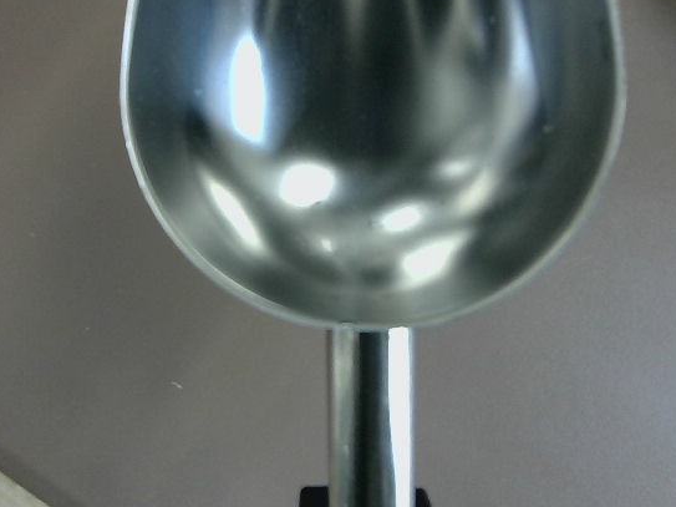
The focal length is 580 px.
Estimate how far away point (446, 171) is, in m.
0.12
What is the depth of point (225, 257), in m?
0.11
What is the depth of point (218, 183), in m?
0.12
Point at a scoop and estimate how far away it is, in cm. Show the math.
Location: (371, 99)
Endpoints: (152, 208), (585, 208)
Apparent span = 585 - 152 = 433 px
True span ≈ 8.9 cm
Distance = focal length * true span / apparent span = 580 * 8.9 / 433 = 11.9 cm
